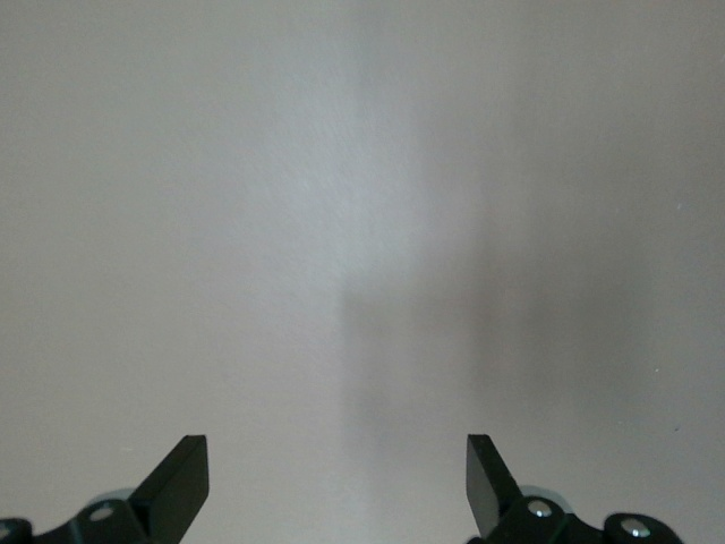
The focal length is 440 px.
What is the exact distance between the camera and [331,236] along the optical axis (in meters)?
0.29

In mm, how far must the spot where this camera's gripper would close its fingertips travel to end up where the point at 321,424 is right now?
146

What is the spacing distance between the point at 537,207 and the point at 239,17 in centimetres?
22.6

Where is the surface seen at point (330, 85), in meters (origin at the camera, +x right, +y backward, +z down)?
(-0.023, -0.279, -0.122)

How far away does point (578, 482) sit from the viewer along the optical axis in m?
0.29

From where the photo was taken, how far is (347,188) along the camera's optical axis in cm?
28.5

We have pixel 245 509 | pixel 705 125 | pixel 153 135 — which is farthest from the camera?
pixel 245 509

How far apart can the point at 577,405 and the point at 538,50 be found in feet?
0.73

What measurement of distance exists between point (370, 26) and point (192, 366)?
25.6 cm

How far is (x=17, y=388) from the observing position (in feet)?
1.07

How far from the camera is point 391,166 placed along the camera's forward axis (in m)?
0.28

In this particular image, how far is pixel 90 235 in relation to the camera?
30.8 centimetres

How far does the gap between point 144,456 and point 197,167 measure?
214mm

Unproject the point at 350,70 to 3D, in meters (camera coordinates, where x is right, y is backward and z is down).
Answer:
(-0.010, -0.277, -0.131)

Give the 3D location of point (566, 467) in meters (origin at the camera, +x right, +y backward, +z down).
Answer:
(0.132, -0.286, 0.125)

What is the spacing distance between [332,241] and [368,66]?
4.45 inches

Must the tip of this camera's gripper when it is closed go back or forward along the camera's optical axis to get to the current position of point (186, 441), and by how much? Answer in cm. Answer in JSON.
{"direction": "back", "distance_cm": 2.2}

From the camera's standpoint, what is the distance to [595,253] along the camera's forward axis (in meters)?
0.27

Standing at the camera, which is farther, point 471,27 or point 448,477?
point 448,477

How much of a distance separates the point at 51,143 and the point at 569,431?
1.321 ft

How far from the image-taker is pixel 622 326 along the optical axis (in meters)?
0.27

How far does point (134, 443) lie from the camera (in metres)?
0.32

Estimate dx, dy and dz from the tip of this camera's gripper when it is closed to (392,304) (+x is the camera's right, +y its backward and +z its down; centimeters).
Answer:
(2.8, -12.4, -4.4)

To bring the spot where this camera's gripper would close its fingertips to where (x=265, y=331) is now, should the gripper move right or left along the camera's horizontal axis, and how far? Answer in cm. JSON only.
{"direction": "left", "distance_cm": 5.8}

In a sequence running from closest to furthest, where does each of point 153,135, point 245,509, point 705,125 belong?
1. point 705,125
2. point 153,135
3. point 245,509

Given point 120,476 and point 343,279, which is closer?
point 343,279
